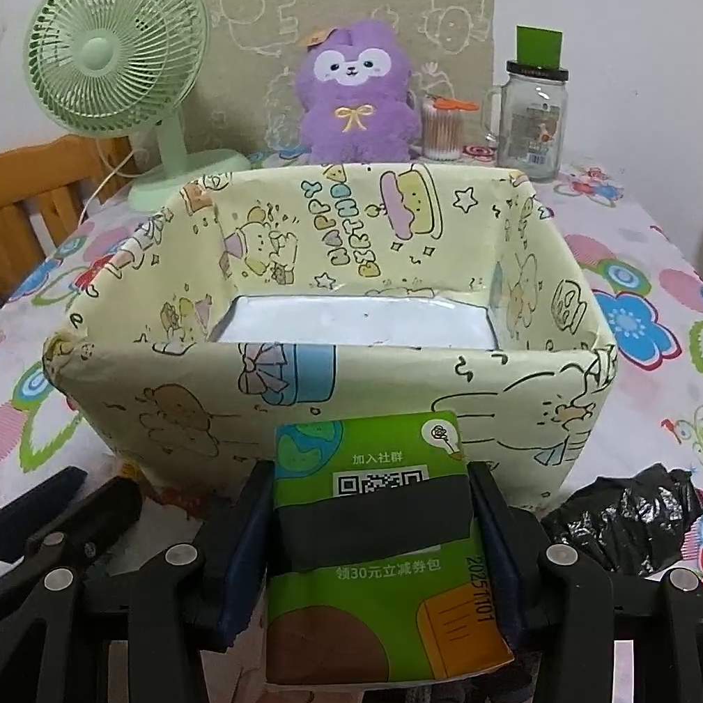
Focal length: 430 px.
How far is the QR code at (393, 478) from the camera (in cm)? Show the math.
Real span: about 2.3 cm
Opposite edges: (334, 484), (428, 475)
Span in the image = sqrt((428 - 334)^2 + (484 - 475)^2) = 94 px
Distance from the camera = focal length * real span / span in the image = 430 * 2.3 / 94 = 10.5 cm
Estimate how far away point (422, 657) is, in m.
0.070
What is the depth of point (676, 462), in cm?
18.1
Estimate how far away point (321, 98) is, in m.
0.418
